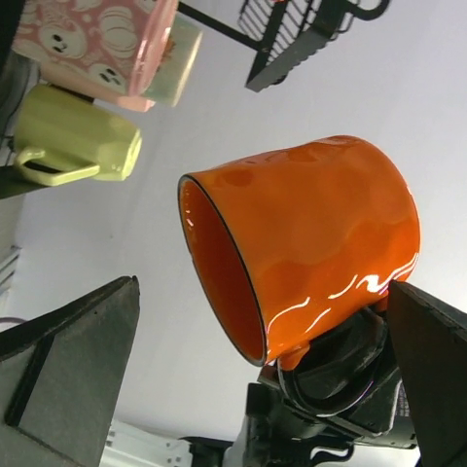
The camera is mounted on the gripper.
- After flipping this image so left swaps with right, is the cup on the left or right?
(A) left
(B) right
- B
- Suppose the picture is rotated 180 degrees. Which side of the gripper would the cup then be on, left or right?
(A) left
(B) right
- B
- Sorting items by how far they are from the camera, closest first, does the cup come after the orange mug?
(A) no
(B) yes
- B
